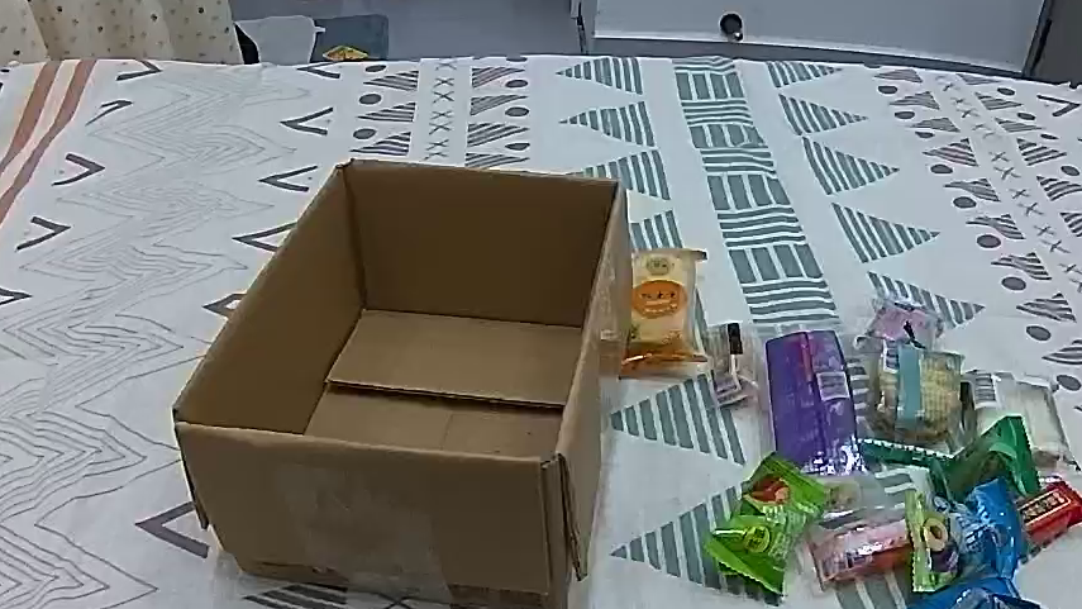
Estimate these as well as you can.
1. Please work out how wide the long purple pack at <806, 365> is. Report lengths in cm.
4.1 cm.
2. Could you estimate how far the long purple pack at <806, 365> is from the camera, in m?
0.491 m.
